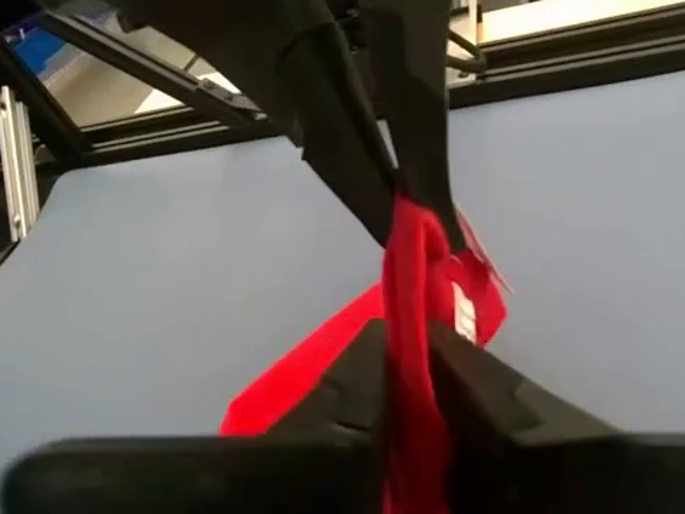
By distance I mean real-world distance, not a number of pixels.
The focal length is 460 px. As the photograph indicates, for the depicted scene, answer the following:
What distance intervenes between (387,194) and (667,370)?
0.583 ft

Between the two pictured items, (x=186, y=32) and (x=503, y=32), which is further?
(x=503, y=32)

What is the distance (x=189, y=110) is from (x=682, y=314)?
467mm

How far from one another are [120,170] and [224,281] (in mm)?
253

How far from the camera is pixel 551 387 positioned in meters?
0.21

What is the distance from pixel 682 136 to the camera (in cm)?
28.3

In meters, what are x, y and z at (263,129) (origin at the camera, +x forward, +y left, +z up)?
(0.444, 0.074, 0.120)

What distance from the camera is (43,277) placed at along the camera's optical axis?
40.5cm

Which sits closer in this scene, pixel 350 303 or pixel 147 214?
pixel 350 303

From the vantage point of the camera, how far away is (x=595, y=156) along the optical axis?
0.29 m

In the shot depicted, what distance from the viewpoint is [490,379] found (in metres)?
0.08

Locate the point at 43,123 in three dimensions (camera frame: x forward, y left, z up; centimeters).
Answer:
(50.9, 31.8, 14.2)

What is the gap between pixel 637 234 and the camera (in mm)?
246

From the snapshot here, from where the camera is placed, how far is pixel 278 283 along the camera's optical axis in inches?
12.16

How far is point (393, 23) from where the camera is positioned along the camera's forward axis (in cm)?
8.0

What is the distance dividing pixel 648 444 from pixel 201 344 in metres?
0.28

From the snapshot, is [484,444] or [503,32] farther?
[503,32]
